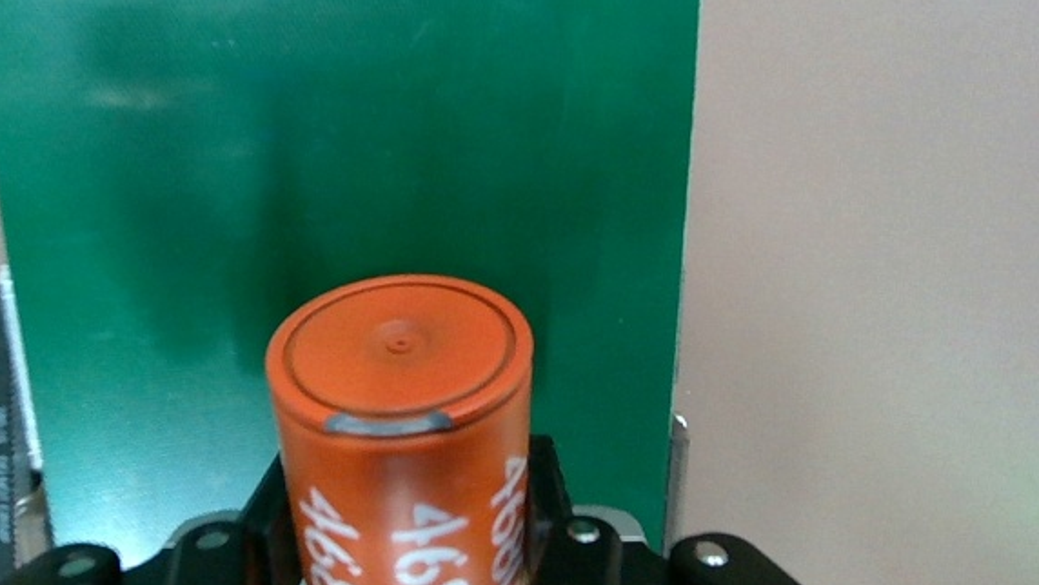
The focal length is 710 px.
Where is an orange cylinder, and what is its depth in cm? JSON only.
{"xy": [398, 376], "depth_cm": 11.7}
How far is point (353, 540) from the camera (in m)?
0.114
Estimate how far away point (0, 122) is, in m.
0.136
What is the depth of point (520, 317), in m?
0.131
